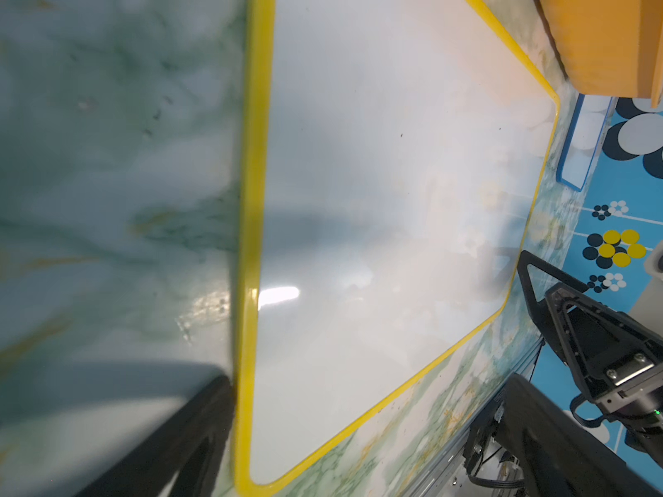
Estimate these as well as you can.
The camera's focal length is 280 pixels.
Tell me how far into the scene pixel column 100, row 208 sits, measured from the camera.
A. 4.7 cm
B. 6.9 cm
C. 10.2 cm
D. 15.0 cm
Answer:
B
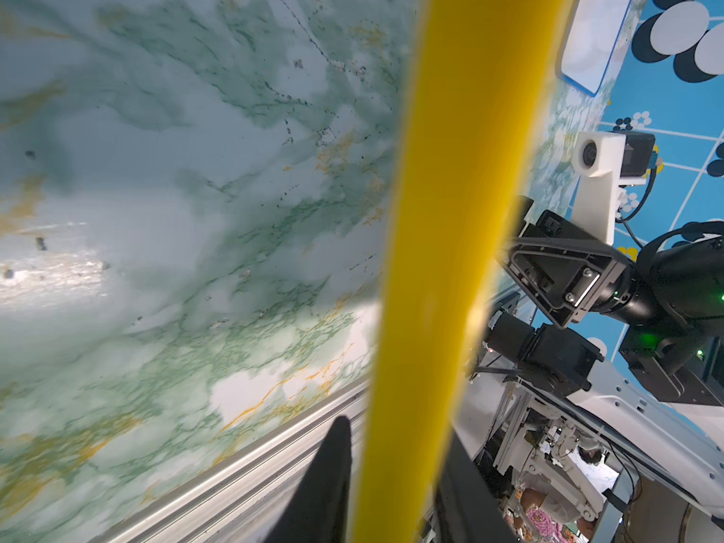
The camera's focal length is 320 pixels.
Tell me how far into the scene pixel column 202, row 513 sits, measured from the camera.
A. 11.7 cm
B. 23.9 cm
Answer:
B
